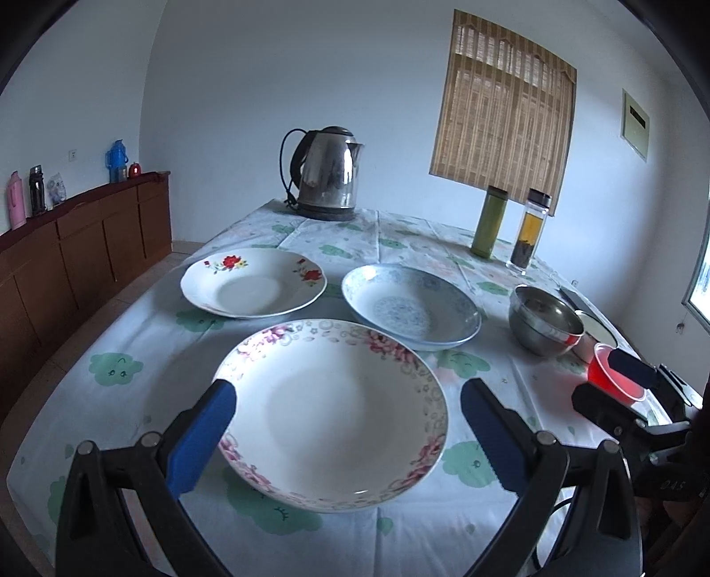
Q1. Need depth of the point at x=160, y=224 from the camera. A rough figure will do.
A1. Estimated at 190 centimetres.

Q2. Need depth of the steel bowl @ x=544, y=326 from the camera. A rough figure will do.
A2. Estimated at 27 centimetres.

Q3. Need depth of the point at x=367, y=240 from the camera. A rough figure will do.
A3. Estimated at 57 centimetres.

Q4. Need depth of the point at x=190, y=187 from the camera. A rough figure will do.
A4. Estimated at 188 centimetres.

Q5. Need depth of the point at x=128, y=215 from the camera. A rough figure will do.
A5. Estimated at 145 centimetres.

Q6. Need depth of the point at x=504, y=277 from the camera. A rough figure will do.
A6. Estimated at 53 centimetres.

